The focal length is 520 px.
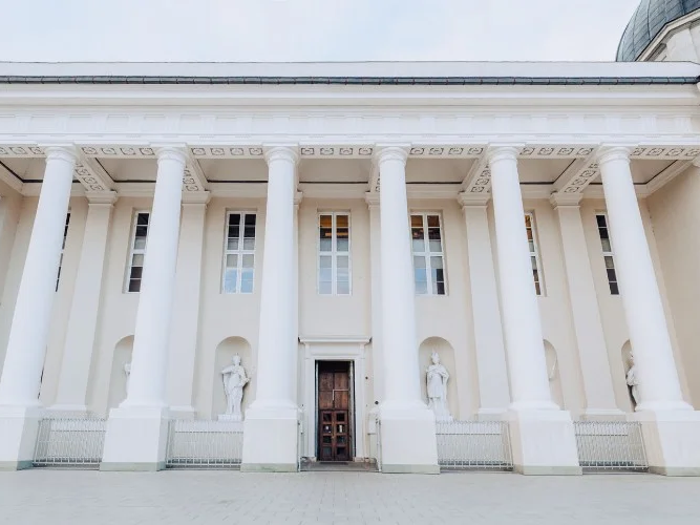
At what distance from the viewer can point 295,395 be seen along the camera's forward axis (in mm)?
14445

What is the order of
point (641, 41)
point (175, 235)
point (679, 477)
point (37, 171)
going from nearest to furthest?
point (679, 477), point (175, 235), point (37, 171), point (641, 41)

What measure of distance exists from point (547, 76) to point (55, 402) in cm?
1623

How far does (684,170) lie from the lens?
14.3 m

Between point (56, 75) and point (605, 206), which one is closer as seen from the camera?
point (56, 75)

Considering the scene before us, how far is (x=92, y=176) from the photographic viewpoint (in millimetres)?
14603

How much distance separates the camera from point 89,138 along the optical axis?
1263 cm

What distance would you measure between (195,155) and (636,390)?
13662 mm

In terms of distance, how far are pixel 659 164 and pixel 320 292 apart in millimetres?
10653

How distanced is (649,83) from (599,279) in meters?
5.87

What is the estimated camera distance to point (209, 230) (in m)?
15.9

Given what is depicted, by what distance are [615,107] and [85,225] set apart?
1533cm

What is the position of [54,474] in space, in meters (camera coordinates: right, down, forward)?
(-5.47, 3.91, 9.50)

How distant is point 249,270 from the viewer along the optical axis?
52.6 ft

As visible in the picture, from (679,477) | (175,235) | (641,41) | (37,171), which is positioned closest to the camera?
(679,477)

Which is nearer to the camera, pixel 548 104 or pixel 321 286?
pixel 548 104

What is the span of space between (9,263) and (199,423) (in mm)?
8632

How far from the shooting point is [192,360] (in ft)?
47.5

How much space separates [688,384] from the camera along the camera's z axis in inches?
570

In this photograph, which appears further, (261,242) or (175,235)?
(261,242)

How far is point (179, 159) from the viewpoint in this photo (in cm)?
1269

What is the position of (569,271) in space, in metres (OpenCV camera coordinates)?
(6.63, 0.27, 15.63)

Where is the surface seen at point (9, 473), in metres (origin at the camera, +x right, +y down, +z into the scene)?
(-6.44, 3.98, 9.72)
